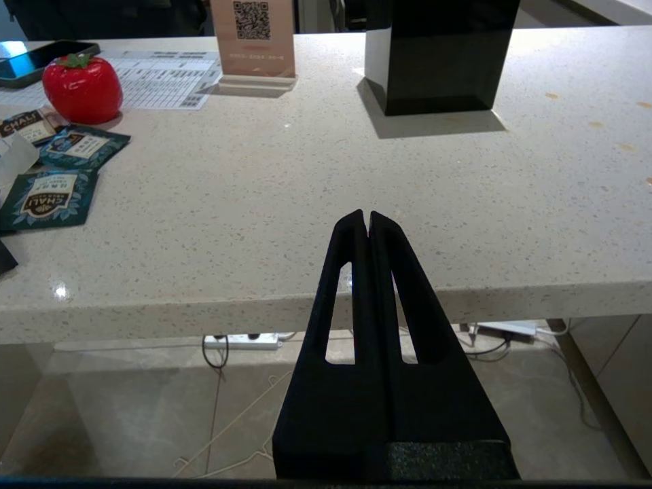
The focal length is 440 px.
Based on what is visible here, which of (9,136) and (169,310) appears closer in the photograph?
(169,310)

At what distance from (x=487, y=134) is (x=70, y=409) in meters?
1.26

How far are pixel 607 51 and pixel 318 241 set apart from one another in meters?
0.64

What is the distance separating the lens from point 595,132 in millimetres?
489

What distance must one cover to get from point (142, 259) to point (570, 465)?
3.756ft

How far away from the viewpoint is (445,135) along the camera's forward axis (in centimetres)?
49.0

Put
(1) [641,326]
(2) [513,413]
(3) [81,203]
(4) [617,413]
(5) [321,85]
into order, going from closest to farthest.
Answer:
1. (3) [81,203]
2. (5) [321,85]
3. (1) [641,326]
4. (4) [617,413]
5. (2) [513,413]

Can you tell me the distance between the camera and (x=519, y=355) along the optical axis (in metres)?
1.27

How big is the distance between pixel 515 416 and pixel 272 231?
3.464 feet

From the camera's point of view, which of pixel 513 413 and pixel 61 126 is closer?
pixel 61 126

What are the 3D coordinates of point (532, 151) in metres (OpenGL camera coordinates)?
(0.216, 0.098, -0.461)

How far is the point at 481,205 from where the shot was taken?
1.282ft

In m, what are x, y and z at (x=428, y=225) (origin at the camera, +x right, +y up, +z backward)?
(0.085, 0.016, -0.370)

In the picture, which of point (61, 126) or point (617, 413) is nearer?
point (61, 126)

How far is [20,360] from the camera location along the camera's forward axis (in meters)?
1.19

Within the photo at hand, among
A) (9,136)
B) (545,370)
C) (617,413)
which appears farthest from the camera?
(545,370)

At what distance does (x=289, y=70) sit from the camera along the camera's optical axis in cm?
59.3

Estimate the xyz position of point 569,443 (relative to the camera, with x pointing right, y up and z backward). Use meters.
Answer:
(0.610, -0.501, -1.087)

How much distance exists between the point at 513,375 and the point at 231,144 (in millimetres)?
1091

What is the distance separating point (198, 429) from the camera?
1139 mm

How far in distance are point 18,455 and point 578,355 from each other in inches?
59.43

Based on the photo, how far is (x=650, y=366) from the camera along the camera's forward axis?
919 millimetres

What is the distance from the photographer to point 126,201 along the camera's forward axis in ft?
1.30
